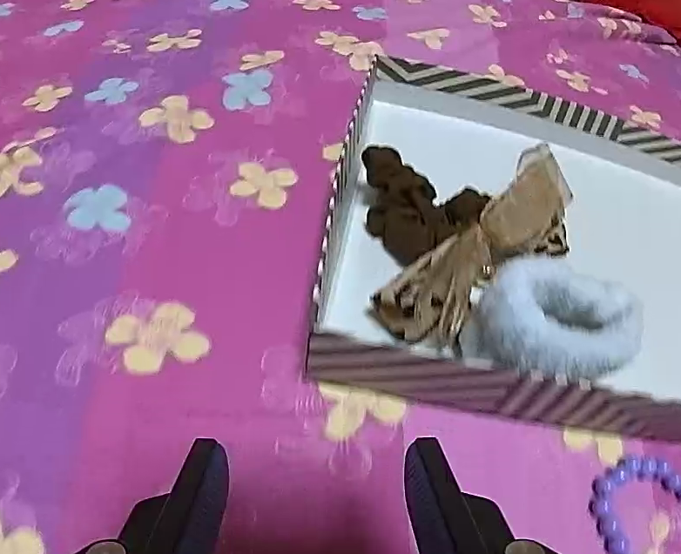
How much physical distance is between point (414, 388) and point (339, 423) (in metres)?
0.032

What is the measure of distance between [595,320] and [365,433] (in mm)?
106

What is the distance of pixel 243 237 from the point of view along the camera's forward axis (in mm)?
262

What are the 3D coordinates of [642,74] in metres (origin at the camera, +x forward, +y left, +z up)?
(0.503, -0.339, 0.232)

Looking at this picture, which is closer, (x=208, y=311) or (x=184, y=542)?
(x=184, y=542)

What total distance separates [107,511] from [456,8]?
55.1cm

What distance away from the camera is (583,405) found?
0.192m

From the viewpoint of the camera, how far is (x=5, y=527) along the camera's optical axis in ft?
0.506

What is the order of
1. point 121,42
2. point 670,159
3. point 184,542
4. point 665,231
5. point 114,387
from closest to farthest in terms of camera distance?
1. point 184,542
2. point 114,387
3. point 665,231
4. point 670,159
5. point 121,42

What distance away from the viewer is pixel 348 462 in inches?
7.62

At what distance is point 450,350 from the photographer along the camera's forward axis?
0.215 m

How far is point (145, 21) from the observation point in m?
0.428

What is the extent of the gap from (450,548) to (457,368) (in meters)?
0.109

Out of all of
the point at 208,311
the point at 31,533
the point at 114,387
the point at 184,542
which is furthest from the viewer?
the point at 208,311

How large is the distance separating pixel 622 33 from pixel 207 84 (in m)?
0.507

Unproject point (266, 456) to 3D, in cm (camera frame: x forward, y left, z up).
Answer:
(19.1, 2.8, -6.7)

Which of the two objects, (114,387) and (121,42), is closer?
(114,387)

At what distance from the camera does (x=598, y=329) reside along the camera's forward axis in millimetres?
205

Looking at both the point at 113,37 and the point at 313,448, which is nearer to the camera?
the point at 313,448

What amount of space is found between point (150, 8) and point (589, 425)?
1.630ft

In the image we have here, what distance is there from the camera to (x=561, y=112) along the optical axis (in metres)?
0.335

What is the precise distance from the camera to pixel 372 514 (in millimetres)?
181

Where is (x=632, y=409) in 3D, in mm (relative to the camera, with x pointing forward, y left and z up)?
(189, -119, -51)
